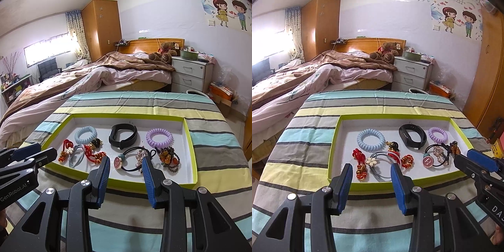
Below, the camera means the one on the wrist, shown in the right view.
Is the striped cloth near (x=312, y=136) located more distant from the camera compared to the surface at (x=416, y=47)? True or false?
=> False.
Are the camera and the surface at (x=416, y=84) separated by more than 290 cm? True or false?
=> False.
